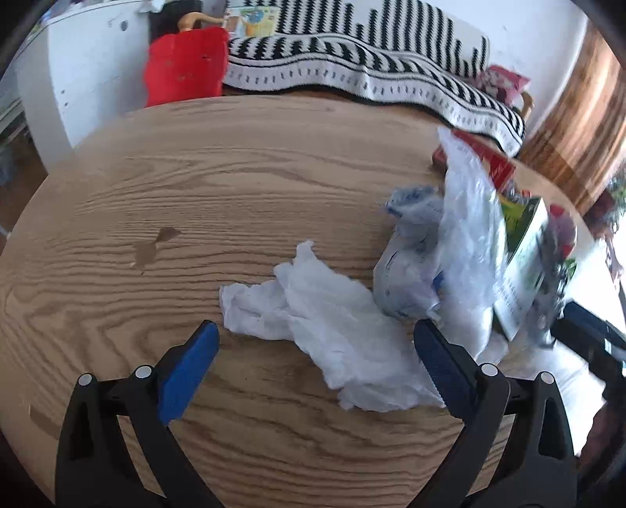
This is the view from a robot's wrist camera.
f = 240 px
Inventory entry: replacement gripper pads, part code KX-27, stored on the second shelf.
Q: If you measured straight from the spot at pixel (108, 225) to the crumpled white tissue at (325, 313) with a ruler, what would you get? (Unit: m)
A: 0.186 meters
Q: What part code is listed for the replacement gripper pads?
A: The part code listed for the replacement gripper pads is KX-27.
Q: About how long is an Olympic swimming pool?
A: An Olympic swimming pool is 50 metres long.
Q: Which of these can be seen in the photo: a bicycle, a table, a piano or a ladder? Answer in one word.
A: Table
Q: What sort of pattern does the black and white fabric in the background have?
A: Stripes and zigzag-like bands
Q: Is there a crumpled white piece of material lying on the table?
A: Yes, a crumpled white piece is lying on the tabletop.
